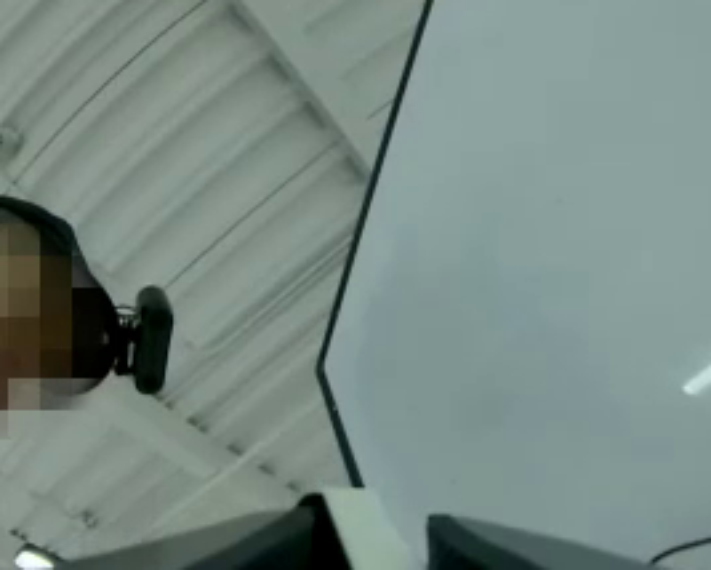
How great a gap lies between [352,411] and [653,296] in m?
0.323

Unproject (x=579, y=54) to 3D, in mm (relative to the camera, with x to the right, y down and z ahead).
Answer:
(122, -129, 188)

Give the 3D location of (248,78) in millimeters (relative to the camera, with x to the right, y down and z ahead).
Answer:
(-415, -803, 1450)

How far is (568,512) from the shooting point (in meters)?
0.146

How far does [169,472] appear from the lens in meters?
1.972

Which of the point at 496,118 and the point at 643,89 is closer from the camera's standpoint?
the point at 643,89

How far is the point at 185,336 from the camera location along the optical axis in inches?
69.09

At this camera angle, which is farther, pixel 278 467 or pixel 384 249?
pixel 278 467

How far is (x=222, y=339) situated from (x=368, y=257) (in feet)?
5.030

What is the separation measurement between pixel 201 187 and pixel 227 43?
22.44 inches

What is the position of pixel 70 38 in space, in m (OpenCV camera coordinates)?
(-1.068, -0.935, 1.205)

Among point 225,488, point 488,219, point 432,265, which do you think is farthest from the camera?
point 225,488

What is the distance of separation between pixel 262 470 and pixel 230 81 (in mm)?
1984

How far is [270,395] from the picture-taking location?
6.517ft

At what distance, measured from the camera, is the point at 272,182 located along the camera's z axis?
5.323 ft

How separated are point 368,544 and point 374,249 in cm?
35.4

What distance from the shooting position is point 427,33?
0.399 m

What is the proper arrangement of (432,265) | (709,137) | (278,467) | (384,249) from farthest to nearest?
(278,467), (384,249), (432,265), (709,137)

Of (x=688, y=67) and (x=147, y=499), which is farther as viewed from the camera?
(x=147, y=499)

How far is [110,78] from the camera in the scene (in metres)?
1.308

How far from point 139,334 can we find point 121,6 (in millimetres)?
1553

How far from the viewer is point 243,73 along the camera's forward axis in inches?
56.64

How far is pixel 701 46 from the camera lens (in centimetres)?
12.0
